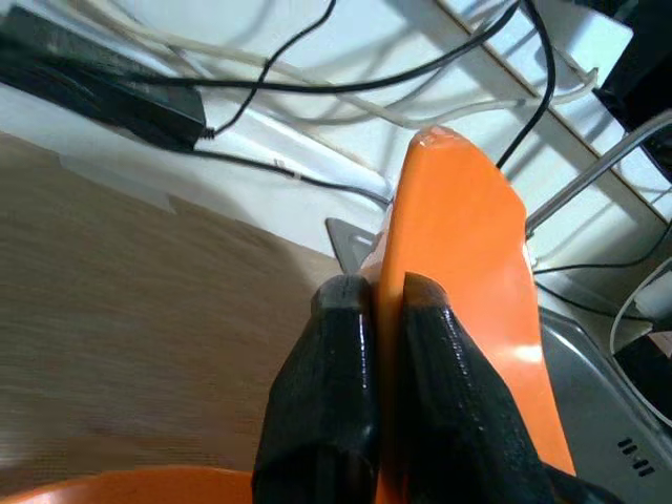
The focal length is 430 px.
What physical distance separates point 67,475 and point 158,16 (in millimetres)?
312

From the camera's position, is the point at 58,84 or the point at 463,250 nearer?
the point at 463,250

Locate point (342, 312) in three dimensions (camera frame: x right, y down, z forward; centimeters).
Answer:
(0.1, 1.0, 7.2)

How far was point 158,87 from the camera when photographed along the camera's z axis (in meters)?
0.32

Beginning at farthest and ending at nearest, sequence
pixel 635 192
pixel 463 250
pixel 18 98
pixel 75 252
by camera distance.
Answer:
pixel 635 192 > pixel 18 98 > pixel 75 252 > pixel 463 250

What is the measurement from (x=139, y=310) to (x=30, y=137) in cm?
13.6

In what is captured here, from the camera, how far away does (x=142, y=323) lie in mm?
213

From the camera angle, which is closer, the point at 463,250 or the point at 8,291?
the point at 463,250

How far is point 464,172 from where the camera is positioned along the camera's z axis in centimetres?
13.5

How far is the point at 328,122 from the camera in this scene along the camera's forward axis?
1.408ft

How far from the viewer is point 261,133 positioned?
406 millimetres

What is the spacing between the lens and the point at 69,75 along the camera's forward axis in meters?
0.28

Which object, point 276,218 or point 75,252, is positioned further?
point 276,218

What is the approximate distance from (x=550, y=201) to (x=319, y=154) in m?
0.29

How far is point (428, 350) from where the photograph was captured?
0.219 ft

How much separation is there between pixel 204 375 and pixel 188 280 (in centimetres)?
6.4

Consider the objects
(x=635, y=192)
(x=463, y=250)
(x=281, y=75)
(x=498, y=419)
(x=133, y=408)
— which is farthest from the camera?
(x=635, y=192)

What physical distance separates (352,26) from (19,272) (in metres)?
0.31

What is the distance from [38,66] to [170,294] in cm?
17.4

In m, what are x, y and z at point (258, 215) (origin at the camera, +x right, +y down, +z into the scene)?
(-0.066, -0.032, 0.351)

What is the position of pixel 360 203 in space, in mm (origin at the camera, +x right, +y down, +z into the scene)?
(24, -59, 487)

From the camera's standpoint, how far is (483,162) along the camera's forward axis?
14.6 centimetres

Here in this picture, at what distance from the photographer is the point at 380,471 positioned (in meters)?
0.07
